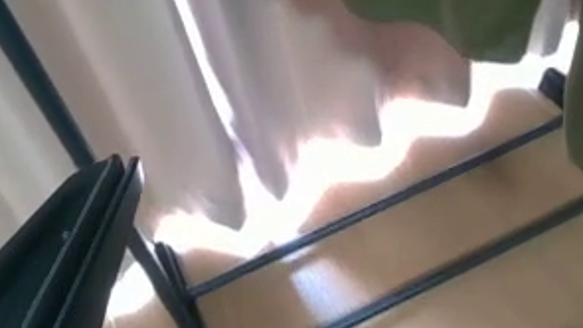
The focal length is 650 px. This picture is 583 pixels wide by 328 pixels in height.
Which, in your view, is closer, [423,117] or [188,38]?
[188,38]

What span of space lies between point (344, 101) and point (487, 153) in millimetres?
254

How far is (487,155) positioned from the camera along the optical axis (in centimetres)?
105.8

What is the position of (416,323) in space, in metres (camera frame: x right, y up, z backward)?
(0.179, -0.228, -0.913)

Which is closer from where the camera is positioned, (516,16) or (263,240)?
(516,16)

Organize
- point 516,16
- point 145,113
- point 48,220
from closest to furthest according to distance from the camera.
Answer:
point 48,220 → point 516,16 → point 145,113

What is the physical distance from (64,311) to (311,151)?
0.975 meters

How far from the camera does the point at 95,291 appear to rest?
0.130m

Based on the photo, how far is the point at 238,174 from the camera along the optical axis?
0.998 m

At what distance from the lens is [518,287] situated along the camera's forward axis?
0.918 metres

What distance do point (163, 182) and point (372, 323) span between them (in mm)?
381

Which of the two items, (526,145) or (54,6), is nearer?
(54,6)

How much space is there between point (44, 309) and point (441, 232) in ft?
3.054

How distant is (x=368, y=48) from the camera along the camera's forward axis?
956 millimetres

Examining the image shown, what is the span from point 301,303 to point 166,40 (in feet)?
1.392

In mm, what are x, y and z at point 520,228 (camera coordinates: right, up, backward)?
(351, -98, -972)

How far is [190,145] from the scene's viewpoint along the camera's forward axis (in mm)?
928

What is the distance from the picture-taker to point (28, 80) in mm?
572

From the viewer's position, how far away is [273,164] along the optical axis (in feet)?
3.322

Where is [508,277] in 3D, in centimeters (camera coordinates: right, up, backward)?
(32.0, -16.7, -93.0)

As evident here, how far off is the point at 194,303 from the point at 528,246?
0.513 metres

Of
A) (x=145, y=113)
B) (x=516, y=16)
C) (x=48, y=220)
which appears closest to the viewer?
(x=48, y=220)

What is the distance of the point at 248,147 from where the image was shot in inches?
38.07
